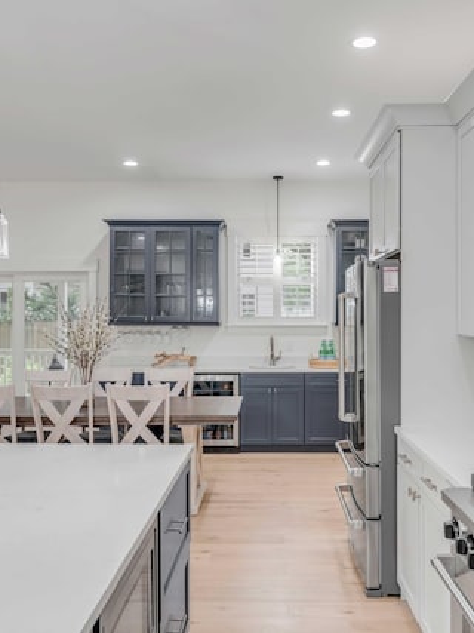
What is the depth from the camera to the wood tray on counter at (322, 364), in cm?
622.7
